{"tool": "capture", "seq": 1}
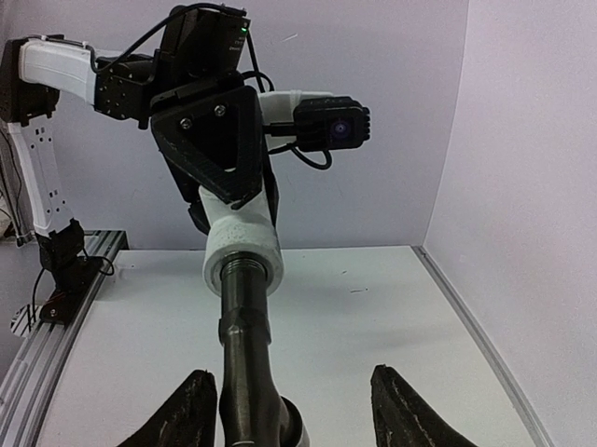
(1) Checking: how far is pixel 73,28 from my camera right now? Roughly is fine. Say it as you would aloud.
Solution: Forty-five centimetres
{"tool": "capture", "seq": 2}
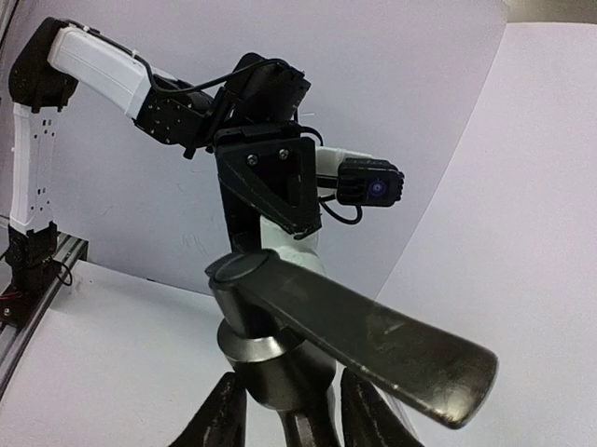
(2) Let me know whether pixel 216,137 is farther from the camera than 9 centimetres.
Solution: Yes
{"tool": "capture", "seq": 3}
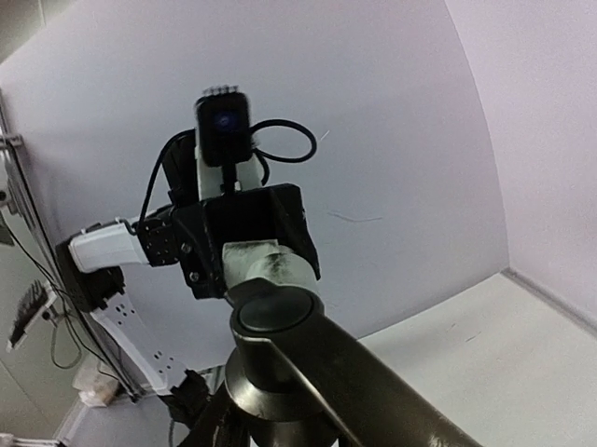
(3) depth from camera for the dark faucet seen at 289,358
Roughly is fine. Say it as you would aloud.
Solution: Six centimetres
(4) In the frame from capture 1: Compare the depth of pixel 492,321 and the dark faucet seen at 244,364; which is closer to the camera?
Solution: The dark faucet seen at 244,364
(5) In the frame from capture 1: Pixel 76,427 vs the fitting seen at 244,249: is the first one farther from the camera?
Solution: Yes
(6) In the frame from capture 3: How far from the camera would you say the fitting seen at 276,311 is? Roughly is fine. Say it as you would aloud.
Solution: Seven centimetres
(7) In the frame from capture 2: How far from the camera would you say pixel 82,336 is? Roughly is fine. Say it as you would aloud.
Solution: Forty-five centimetres
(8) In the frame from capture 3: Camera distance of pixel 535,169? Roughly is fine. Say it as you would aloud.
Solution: Fifty-one centimetres
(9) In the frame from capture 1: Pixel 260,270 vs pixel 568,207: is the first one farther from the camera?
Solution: No
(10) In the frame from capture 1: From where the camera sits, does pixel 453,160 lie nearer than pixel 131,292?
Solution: No
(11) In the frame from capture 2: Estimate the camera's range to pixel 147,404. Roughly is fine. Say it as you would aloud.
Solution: Forty centimetres
